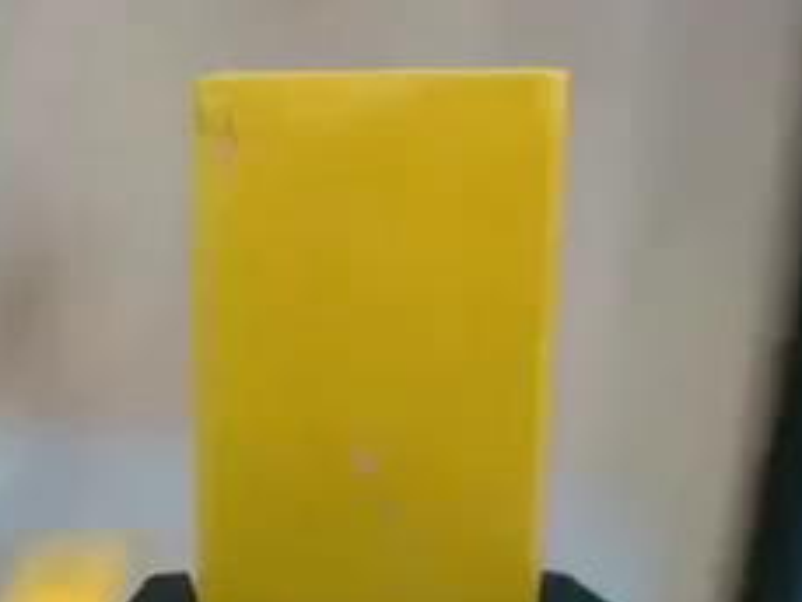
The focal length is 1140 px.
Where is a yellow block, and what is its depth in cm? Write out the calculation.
Position in the image: (379, 411)
Edges: (194, 427), (548, 427)
Size in pixels = 548 - 194 = 354 px
Actual size ≈ 2.8 cm
Depth = focal length * actual size / size in pixels = 1140 * 2.8 / 354 = 9.0 cm
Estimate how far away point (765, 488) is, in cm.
36.0
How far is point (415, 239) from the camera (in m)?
0.09
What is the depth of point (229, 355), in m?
0.09
